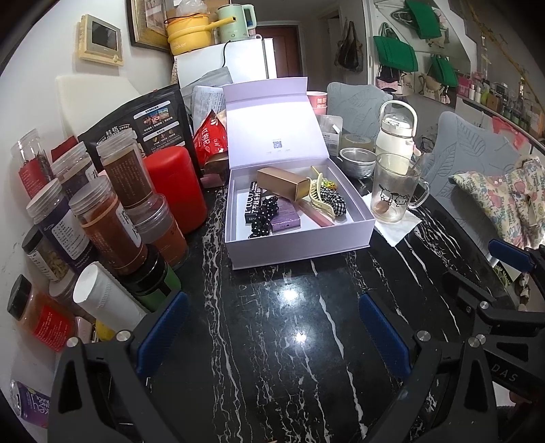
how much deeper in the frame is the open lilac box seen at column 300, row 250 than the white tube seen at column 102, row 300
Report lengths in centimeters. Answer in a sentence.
It's 14.1 cm farther away.
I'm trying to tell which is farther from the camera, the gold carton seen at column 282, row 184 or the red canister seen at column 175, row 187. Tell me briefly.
Probably the gold carton.
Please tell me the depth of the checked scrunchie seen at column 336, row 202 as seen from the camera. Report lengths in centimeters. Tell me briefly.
Approximately 35.0 cm.
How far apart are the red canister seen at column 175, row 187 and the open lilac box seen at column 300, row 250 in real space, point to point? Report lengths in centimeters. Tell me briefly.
approx 22.3 cm
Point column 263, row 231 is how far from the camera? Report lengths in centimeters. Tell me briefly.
33.0 cm.
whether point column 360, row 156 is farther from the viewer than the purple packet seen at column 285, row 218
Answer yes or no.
Yes
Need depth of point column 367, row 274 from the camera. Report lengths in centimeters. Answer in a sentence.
It's 27.6 cm away.
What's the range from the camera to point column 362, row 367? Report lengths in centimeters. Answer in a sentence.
I'd say 18.5 cm.
